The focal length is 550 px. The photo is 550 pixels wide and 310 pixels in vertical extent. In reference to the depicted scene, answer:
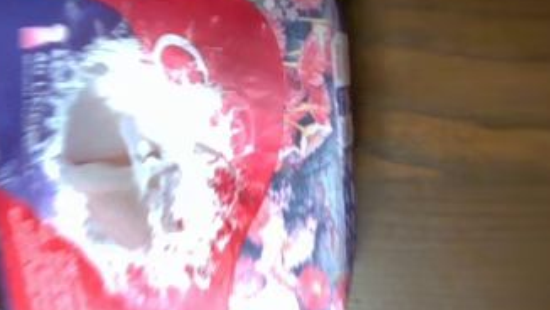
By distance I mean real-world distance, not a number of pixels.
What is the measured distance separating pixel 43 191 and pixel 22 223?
0.051ft

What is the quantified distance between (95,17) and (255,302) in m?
0.101

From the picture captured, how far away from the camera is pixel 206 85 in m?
0.162

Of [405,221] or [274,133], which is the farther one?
[405,221]

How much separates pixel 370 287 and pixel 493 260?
5.1 centimetres

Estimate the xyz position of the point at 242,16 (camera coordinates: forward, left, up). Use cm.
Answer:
(16.1, 1.0, 4.1)

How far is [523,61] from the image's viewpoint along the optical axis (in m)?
0.209

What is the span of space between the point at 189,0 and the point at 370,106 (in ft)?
0.290

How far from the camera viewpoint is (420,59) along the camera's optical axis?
21.3 cm

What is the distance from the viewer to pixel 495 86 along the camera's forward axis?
0.212 metres

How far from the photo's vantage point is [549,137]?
0.699 ft

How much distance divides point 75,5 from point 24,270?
0.087 meters

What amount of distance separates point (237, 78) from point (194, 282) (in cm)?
6.5

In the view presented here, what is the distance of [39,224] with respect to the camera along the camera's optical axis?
0.172m

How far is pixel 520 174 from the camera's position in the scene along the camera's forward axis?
217 mm

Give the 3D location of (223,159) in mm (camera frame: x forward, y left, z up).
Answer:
(167, 16, -1)

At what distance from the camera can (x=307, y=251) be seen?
169mm

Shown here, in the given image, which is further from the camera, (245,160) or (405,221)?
(405,221)

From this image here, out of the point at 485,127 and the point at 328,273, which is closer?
the point at 328,273

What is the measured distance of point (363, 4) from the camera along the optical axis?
0.693 ft

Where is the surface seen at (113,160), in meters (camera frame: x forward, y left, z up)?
(0.164, 0.048, -0.002)
